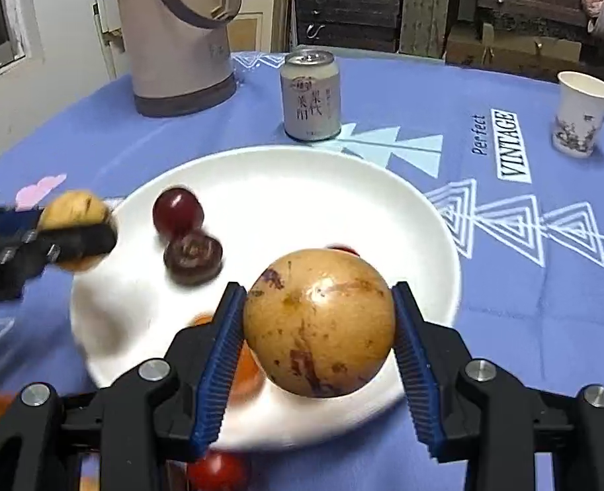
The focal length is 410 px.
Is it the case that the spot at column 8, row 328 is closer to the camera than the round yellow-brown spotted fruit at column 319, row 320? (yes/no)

No

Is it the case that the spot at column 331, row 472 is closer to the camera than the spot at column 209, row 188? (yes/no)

Yes

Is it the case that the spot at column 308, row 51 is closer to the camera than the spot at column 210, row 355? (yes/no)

No

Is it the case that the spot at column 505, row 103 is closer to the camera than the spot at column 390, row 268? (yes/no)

No

